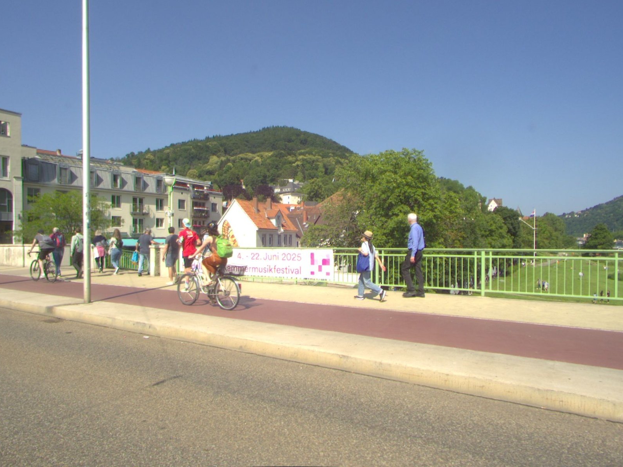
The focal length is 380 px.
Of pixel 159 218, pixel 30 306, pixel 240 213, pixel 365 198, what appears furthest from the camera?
pixel 159 218

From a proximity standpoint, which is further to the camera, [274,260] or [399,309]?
[274,260]

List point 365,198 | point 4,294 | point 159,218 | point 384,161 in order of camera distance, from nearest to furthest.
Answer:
point 4,294, point 384,161, point 365,198, point 159,218

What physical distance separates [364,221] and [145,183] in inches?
1407

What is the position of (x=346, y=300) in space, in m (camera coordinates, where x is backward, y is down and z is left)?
(-8.46, 1.42, -0.76)

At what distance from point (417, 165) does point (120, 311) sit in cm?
2895

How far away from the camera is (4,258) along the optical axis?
761 inches

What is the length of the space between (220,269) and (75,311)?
3.07 meters

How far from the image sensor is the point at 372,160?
35.1 metres

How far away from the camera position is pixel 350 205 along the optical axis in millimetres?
33572

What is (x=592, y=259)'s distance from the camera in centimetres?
788

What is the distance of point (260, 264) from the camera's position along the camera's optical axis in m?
11.7

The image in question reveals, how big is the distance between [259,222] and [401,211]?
26275mm

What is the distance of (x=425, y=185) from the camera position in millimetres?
30438

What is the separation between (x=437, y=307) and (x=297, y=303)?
9.18 feet

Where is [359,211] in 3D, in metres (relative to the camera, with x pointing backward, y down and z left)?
(-34.93, -1.87, -4.36)

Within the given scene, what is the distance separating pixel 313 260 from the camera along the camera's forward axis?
10814 mm

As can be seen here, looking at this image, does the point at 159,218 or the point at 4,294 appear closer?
the point at 4,294

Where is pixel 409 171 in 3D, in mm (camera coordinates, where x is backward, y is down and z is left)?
(-29948, -4600, -7502)

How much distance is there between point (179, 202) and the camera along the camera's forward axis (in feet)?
182

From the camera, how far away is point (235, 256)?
7274 mm

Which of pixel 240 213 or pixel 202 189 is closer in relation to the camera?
pixel 240 213

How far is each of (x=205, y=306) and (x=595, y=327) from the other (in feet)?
21.9
